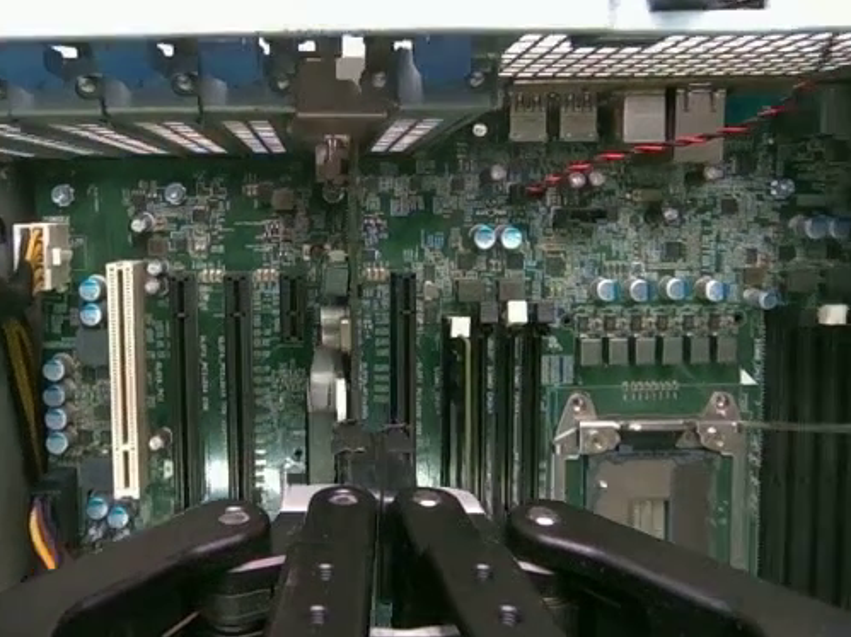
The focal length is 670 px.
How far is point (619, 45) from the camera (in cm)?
12.4
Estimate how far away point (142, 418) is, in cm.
24.7
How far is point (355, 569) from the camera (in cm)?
8.5
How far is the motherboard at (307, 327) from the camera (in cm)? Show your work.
Physical size ≈ 27.5 cm
Opposite edges: (45, 326), (767, 331)
Size in the image = sqrt((767 - 45)^2 + (331 - 326)^2) = 722 px
Depth = focal length * physical size / size in the image = 670 * 27.5 / 722 = 25.5 cm
